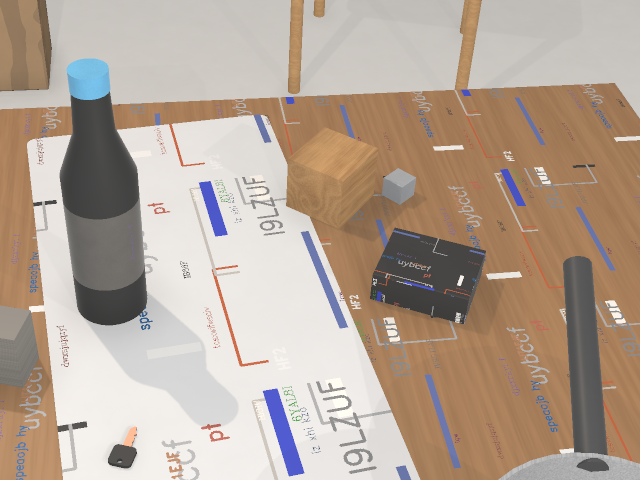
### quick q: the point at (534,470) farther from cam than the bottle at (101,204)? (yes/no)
No.

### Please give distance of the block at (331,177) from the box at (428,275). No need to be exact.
5in.

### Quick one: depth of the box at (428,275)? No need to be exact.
36in.

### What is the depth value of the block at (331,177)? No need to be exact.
38in.

